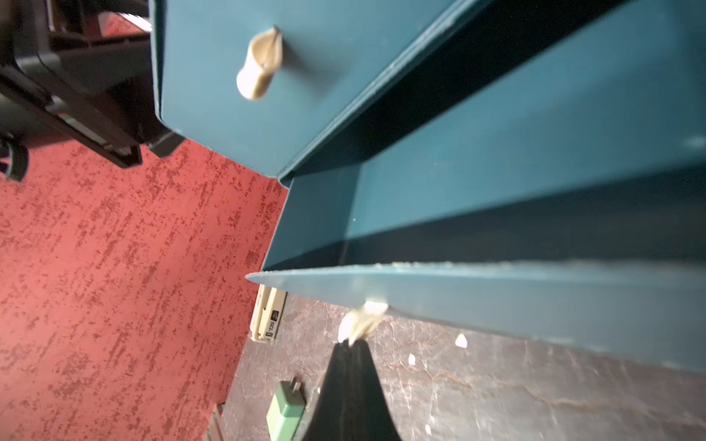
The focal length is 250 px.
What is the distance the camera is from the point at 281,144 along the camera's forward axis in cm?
13.9

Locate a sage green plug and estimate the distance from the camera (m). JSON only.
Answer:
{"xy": [286, 413], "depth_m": 0.287}

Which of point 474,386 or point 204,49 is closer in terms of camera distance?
point 204,49

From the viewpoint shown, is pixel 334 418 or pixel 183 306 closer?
pixel 334 418

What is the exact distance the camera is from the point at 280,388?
0.31 metres

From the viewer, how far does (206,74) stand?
105mm

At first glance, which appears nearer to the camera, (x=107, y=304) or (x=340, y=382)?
(x=340, y=382)

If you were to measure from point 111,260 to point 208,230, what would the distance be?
17.9 centimetres

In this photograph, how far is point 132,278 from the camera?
510 mm

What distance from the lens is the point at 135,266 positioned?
515mm

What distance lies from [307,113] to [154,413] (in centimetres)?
67.6

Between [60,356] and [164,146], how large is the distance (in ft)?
1.74

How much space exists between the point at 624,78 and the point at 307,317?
0.38 m

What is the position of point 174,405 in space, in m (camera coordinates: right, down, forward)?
(-0.365, 0.369, 0.516)

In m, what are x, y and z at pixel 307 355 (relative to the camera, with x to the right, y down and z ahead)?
(-0.056, 0.176, 0.335)

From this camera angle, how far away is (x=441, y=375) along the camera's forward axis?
184 mm

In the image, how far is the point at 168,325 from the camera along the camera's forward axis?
0.53 meters

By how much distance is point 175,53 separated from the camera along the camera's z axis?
0.323ft
